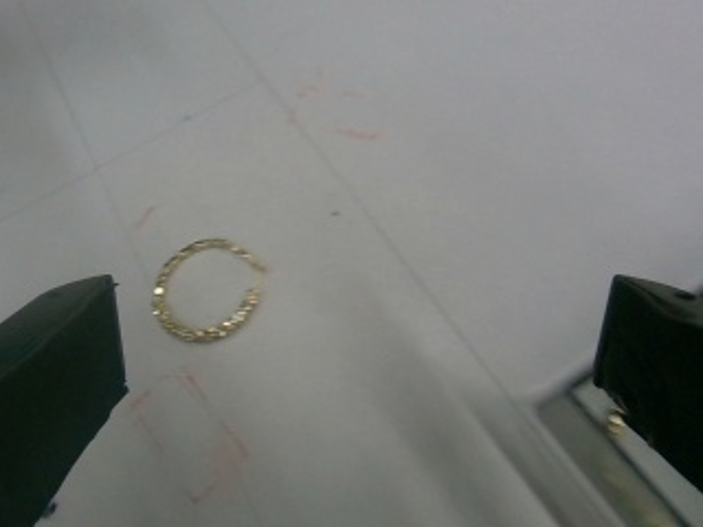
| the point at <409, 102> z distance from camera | 22.2 centimetres. |
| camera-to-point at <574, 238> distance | 18.8 centimetres. |
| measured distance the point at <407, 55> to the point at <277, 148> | 8.0 centimetres. |
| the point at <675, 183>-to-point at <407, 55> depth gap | 3.9 centimetres. |
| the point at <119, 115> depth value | 23.1 centimetres. |
